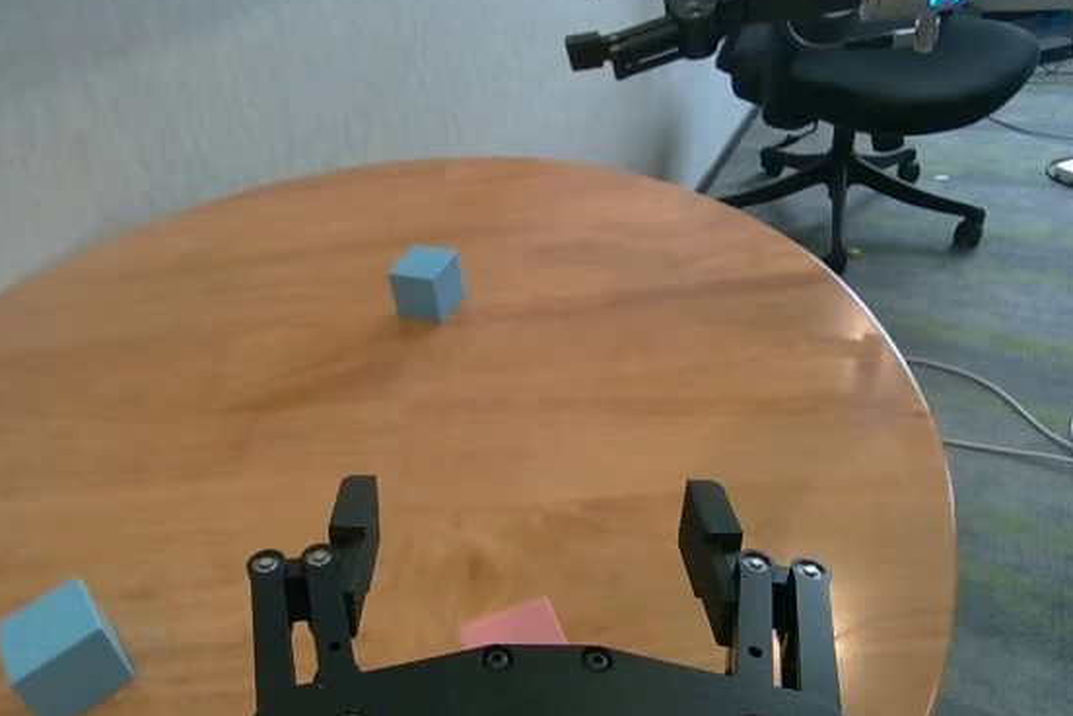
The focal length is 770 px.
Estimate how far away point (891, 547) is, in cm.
27.3
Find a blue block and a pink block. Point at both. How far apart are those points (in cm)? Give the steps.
Blue block: at (61, 654), depth ≈ 25.0 cm
Pink block: at (527, 621), depth ≈ 25.1 cm
Gap in the image plane ≈ 15.4 cm
Depth gap = 25.1 - 25.0 = 0.1 cm
Distance = √(gap in the image plane² + depth gap²) = √(15.4² + 0.1²) = 15.4 cm
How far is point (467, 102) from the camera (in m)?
1.038
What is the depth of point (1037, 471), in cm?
120.3
